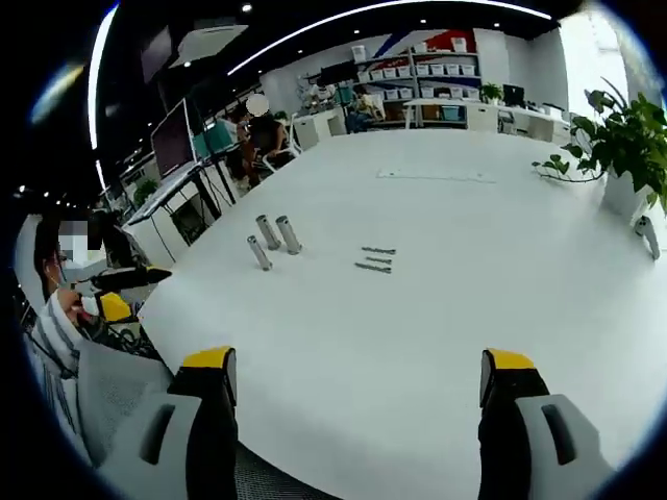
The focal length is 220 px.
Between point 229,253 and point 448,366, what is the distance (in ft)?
1.278

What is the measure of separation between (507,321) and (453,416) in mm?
118

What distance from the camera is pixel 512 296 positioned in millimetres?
206

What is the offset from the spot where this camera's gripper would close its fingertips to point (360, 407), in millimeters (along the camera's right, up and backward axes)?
(8, -74, -37)

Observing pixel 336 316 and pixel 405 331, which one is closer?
pixel 405 331

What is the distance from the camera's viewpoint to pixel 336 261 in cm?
30.7

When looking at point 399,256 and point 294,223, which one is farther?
point 294,223

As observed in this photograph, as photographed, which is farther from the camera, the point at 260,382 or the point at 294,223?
the point at 294,223

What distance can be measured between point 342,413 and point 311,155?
0.772m

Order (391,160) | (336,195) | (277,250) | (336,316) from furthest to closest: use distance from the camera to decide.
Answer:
(391,160), (336,195), (277,250), (336,316)

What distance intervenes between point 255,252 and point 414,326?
0.245 meters

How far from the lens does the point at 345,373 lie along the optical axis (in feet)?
0.625

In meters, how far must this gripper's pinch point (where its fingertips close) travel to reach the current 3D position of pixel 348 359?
0.086

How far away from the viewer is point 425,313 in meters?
0.222

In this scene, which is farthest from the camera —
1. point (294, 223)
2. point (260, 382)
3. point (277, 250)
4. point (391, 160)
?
point (391, 160)

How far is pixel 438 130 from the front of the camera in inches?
31.28

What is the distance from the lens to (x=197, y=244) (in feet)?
1.424

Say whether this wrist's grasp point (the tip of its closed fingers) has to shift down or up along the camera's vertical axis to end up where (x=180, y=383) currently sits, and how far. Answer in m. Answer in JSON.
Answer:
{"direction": "up", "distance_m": 0.023}

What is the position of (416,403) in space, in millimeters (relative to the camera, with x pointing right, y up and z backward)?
(61, -130, -155)

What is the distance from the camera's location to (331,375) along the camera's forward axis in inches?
7.50

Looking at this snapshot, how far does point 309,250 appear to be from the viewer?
336 millimetres

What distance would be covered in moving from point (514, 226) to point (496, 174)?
229mm

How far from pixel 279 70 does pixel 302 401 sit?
5.238 m

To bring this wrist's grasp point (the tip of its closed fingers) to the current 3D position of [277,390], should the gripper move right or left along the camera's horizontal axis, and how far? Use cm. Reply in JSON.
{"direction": "left", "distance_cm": 7.3}

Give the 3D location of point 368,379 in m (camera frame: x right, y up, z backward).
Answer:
(0.020, -0.116, -0.182)

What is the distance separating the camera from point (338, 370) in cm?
19.4

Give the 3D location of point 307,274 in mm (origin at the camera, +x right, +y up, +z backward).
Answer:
(-53, -27, -299)
